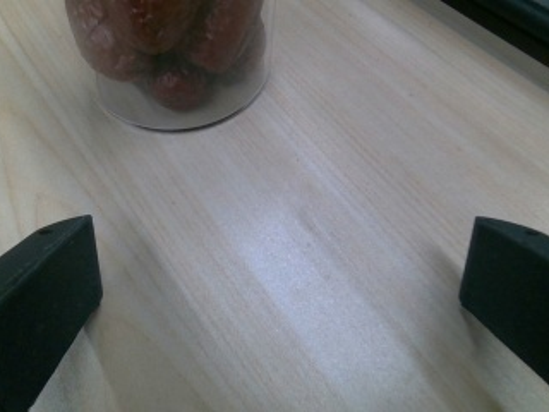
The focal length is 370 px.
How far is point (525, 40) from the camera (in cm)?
13.6
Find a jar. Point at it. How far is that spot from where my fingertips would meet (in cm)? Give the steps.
Where the fingertips would meet: at (275, 227), depth ≈ 11.2 cm
Jar: at (175, 54), depth ≈ 10.0 cm
Forward = object depth - fingertip depth = 10.0 - 11.2 = -1.2 cm
Right of the fingertips ≈ -2.8 cm
Down from the fingertips ≈ -4.7 cm
Total distance = √(forward² + right² + down²) = √((-1.2)² + (-2.8)² + (-4.7)²) = 5.6 cm
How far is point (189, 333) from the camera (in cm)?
9.2
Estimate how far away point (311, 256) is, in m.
0.101
